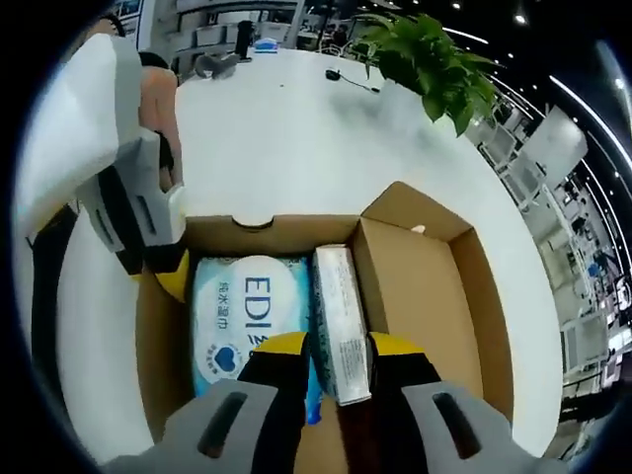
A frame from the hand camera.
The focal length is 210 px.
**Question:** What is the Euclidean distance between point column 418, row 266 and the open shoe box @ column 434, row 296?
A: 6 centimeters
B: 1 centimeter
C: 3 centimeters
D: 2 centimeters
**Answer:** C: 3 centimeters

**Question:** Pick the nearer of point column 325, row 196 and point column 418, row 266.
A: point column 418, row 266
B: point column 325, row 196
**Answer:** A: point column 418, row 266

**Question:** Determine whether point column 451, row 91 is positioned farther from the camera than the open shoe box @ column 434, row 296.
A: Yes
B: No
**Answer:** A: Yes

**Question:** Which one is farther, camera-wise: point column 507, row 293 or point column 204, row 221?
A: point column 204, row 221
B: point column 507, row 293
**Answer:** B: point column 507, row 293

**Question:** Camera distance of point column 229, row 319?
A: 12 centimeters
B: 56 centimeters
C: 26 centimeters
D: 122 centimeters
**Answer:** A: 12 centimeters

